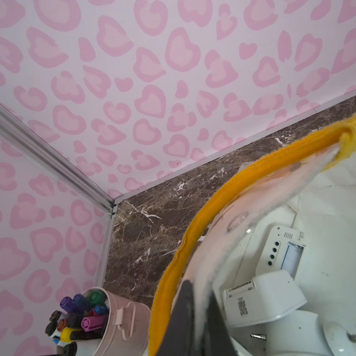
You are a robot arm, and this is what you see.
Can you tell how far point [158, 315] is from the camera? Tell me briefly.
Maybe 0.070 metres.
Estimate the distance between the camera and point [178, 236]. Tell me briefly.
Maybe 0.444 metres.
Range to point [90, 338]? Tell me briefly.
0.270 metres.
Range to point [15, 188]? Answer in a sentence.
The camera is 0.465 metres from point [15, 188].
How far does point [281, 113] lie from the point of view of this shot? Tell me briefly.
Somewhere near 0.492 metres.
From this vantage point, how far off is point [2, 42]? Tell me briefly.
Close to 0.391 metres.
